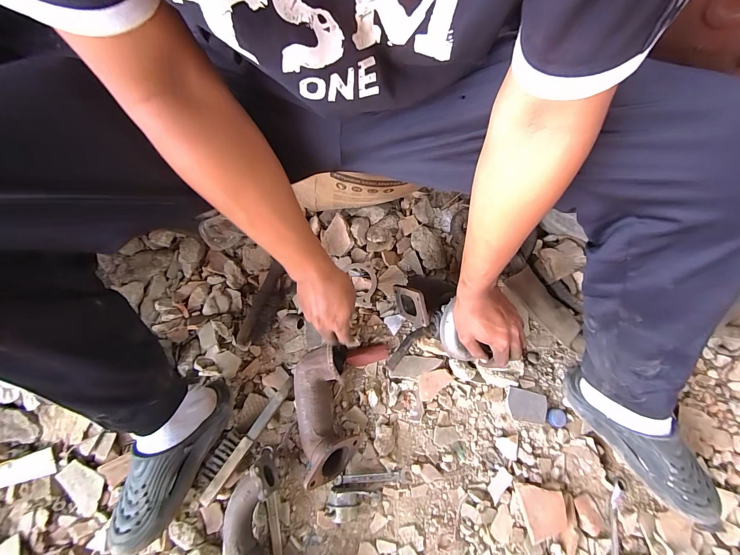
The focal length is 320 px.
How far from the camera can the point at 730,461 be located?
574 millimetres

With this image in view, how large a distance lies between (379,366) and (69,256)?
0.49 metres

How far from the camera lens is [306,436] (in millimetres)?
546

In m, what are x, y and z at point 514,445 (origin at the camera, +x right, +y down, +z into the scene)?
(0.263, 0.306, 0.576)

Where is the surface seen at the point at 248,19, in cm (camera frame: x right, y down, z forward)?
(-7.5, -15.8, 19.4)

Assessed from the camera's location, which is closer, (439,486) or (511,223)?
(511,223)

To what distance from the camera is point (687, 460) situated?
0.51 metres

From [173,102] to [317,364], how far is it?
42.2 centimetres

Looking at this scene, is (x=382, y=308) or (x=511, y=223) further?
(x=382, y=308)

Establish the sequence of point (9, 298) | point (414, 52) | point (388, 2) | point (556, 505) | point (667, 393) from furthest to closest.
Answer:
point (556, 505) > point (667, 393) > point (9, 298) > point (414, 52) > point (388, 2)

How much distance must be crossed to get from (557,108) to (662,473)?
609 millimetres

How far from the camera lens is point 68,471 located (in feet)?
1.81

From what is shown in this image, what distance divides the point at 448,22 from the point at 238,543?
0.70 m

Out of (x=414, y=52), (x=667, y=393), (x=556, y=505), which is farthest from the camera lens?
(x=556, y=505)

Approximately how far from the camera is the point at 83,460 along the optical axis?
0.56 m

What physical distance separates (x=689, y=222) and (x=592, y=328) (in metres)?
0.25

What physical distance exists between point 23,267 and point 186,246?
39.2 cm

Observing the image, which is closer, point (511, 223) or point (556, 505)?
point (511, 223)

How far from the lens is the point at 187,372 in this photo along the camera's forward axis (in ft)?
2.03

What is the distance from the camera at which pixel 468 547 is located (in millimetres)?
531

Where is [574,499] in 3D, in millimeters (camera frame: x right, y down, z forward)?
(359, 391, 556)

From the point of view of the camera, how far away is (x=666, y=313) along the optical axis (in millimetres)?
404

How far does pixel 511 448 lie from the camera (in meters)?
0.58
